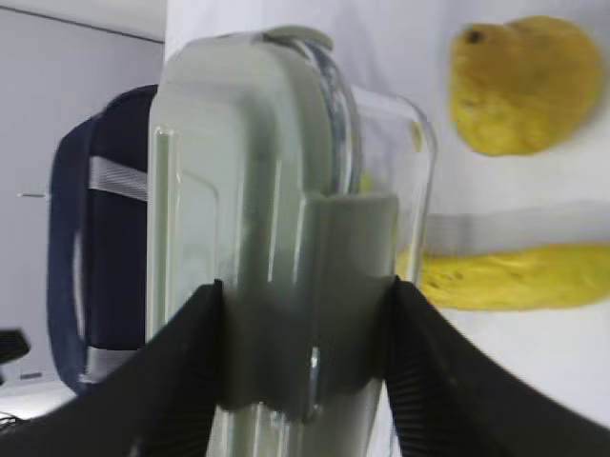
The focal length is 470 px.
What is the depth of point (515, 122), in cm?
22.8
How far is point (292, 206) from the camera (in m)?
0.095
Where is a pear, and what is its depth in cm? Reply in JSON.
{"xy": [524, 86], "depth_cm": 21.6}
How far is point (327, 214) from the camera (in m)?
0.092
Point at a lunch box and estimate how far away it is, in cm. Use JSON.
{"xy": [275, 238], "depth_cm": 9.8}
